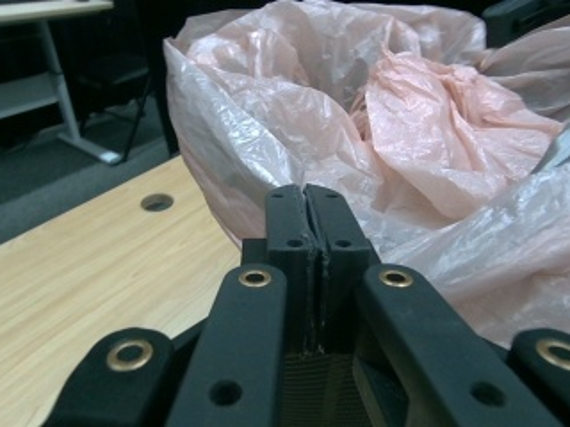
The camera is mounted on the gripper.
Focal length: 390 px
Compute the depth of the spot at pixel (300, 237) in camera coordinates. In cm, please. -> 8.8
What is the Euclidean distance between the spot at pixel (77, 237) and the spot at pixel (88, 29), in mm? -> 1888
